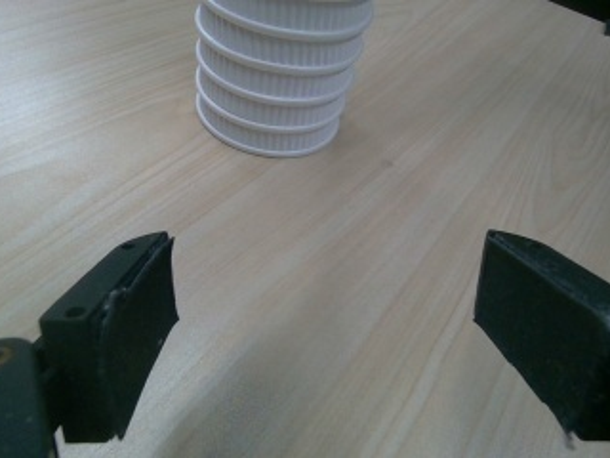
**Question:** The spot at pixel [405, 256] — depth in metres?
**Answer:** approximately 0.184 metres

**Question:** How far away from the viewer does the spot at pixel [513, 222] sit in metres?
**Answer:** approximately 0.213 metres

**Question:** Looking at this photo, what's the depth of the spot at pixel [81, 317] in metres?
**Answer:** approximately 0.061 metres

**Question:** Give me the range from the camera to the spot at pixel [254, 235]. Measure in metres.
**Answer:** approximately 0.175 metres

**Question:** Which of these is closer to the viewer: the spot at pixel [264, 331] or the spot at pixel [288, 124]?
**Answer:** the spot at pixel [264, 331]

**Question:** what is distance of the spot at pixel [540, 304] to the camera
Measure in metres.
**Answer:** approximately 0.077 metres

